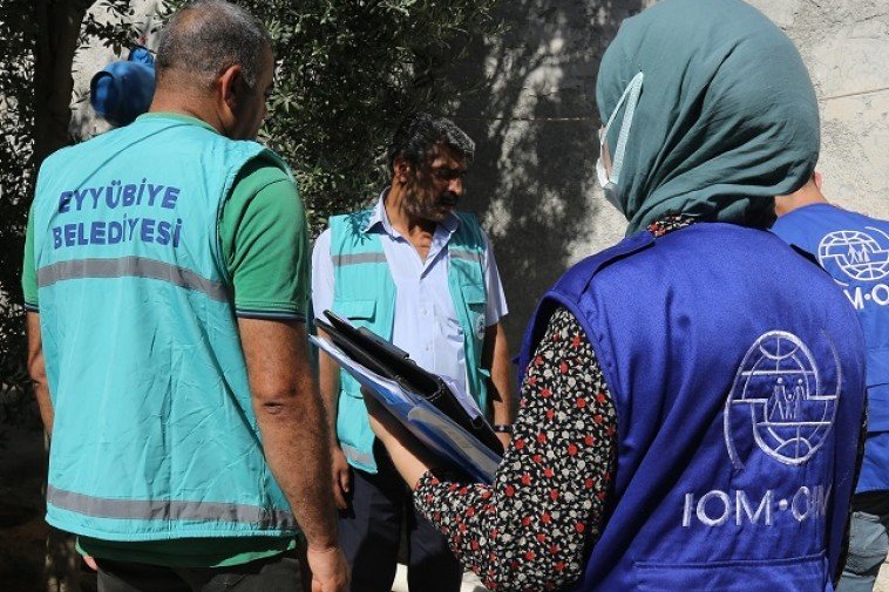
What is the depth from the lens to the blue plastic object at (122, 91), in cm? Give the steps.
Edges: (133, 47), (133, 121)
Actual span across the view ≈ 21.6 cm
Apparent span = 121 − 47 = 74 px
Focal length ≈ 1160 px
Distance = focal length × actual span / apparent span = 1160 × 21.6 / 74 = 338.6 cm
